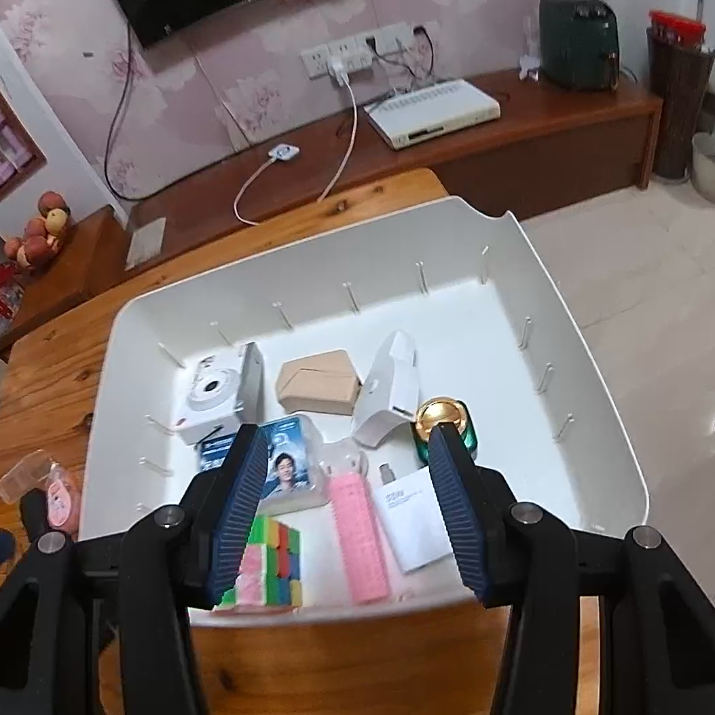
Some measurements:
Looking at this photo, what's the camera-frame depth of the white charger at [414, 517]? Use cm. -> about 21.9 cm
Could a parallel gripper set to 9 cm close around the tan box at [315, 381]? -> yes
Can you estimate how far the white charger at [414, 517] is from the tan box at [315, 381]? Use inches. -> about 4.7 in
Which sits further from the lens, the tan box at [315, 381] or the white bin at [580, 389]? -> the tan box
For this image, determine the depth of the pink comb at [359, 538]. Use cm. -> about 22.3 cm
